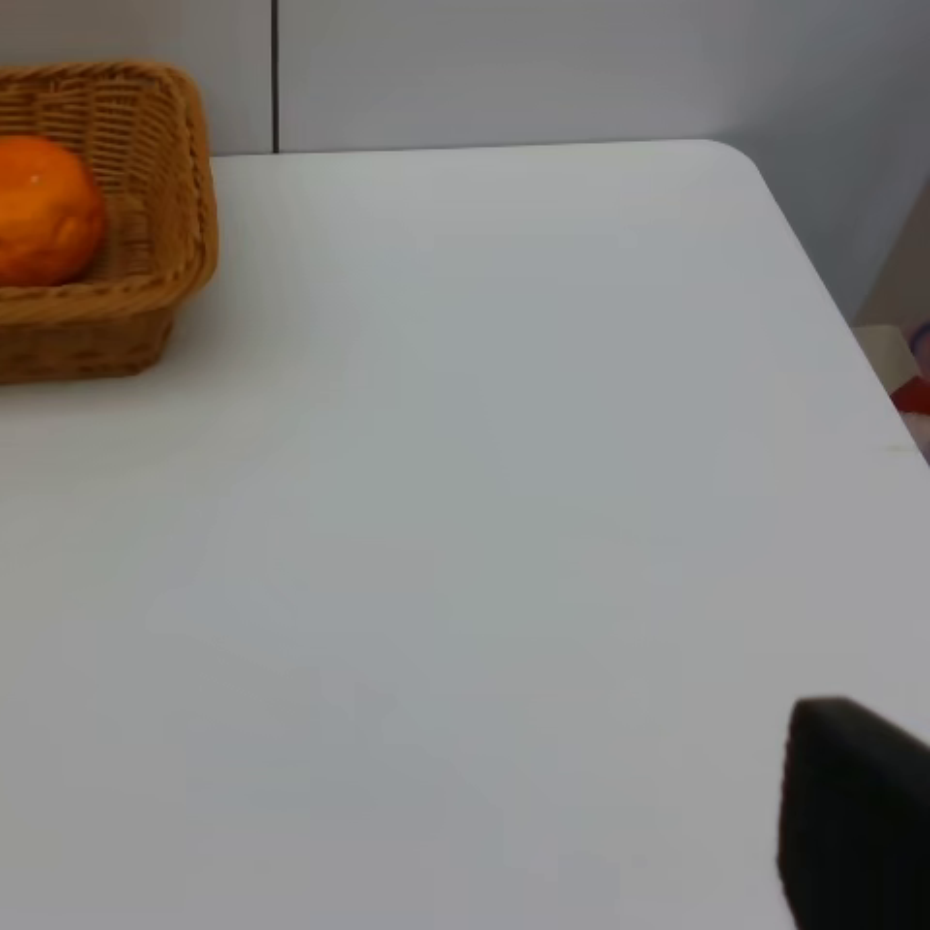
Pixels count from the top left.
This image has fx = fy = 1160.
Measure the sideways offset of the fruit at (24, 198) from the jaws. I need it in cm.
12.9 cm to the left
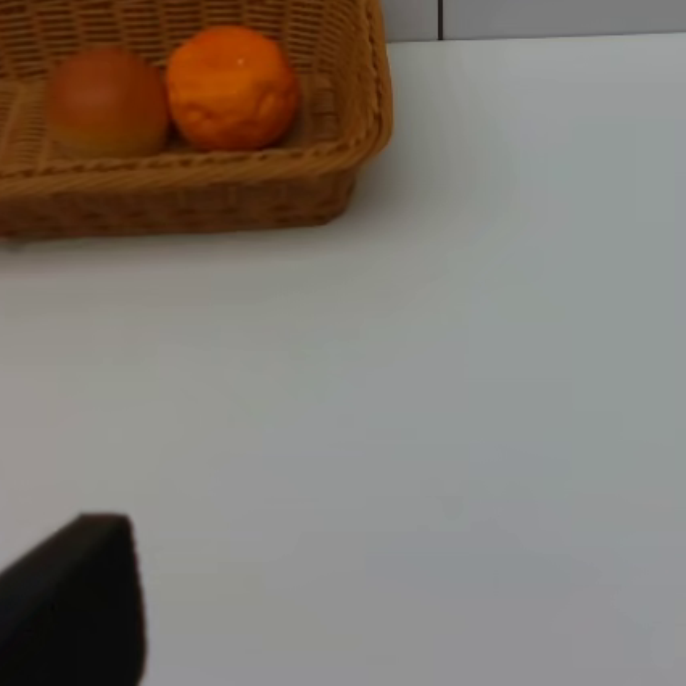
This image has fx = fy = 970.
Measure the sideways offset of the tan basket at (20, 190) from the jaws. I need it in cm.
21.4 cm to the left
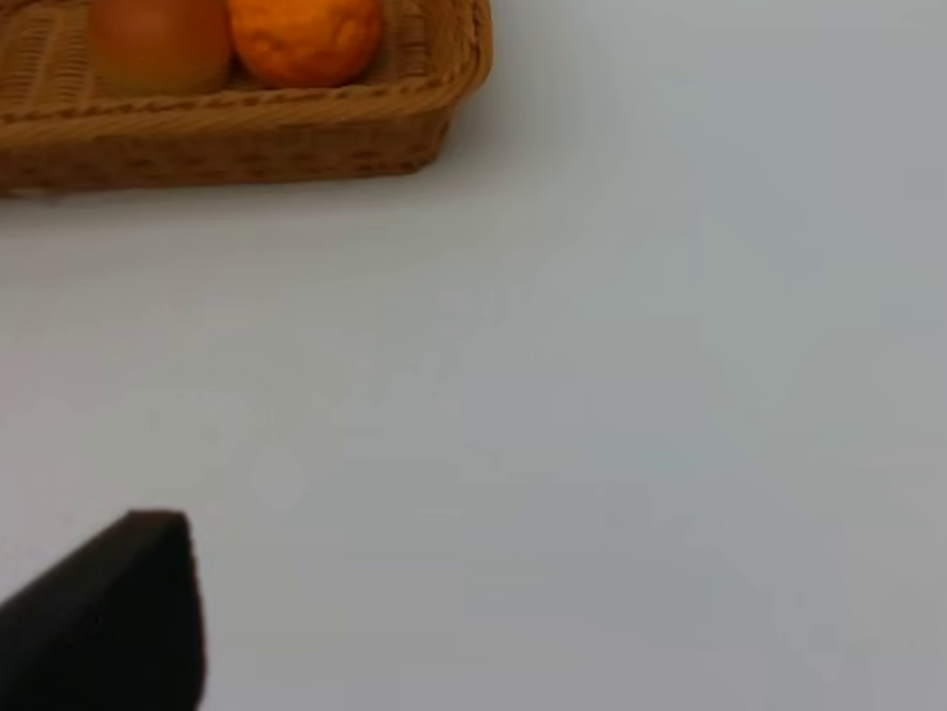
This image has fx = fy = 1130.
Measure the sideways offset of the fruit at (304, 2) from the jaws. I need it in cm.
12.9 cm to the left
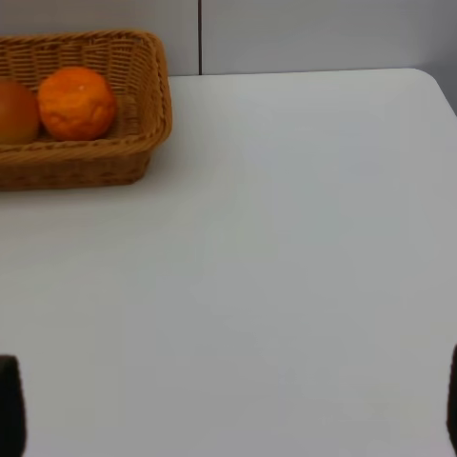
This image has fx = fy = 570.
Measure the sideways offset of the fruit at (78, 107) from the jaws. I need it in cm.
12.6 cm to the left
